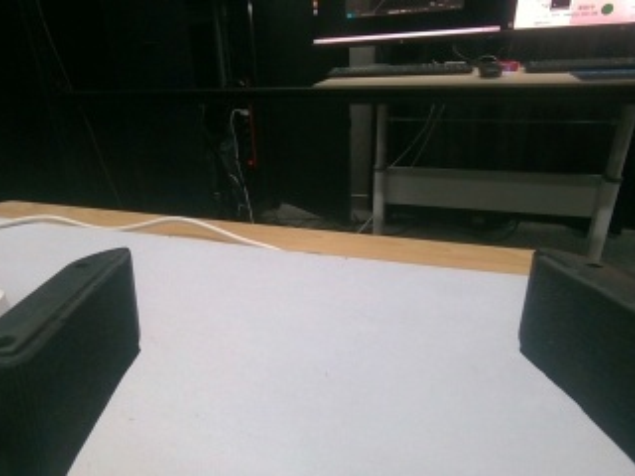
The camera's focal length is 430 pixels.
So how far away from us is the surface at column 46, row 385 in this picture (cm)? 5.9 cm
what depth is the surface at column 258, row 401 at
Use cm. 25.5 cm
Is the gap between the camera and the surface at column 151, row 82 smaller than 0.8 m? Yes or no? No
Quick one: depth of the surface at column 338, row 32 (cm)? 158.2 cm
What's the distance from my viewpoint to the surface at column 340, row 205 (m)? 2.213 m
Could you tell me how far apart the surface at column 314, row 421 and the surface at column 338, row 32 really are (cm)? 159.1 cm
